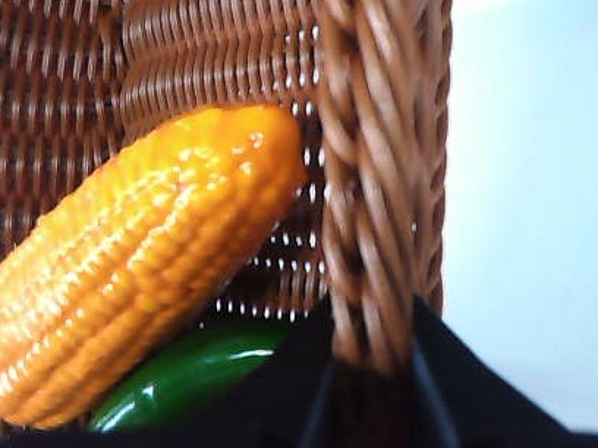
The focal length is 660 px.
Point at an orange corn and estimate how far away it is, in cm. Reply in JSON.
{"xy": [139, 248], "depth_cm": 14.8}
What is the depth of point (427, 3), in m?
0.11
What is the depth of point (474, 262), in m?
0.37
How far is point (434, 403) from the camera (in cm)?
8.7
